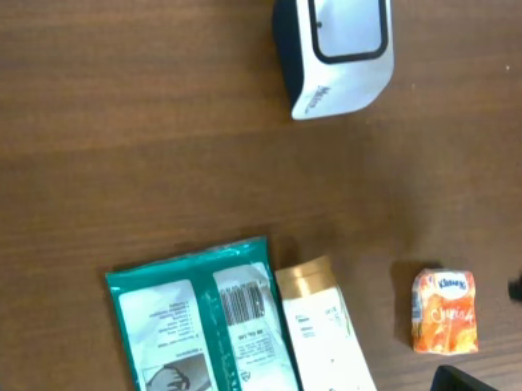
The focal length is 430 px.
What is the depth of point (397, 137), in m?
0.45
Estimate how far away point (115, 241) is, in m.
0.37
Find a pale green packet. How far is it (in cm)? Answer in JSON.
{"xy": [197, 310], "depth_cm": 36.2}
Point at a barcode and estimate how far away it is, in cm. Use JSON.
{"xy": [241, 298], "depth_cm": 37.3}
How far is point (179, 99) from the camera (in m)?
0.40
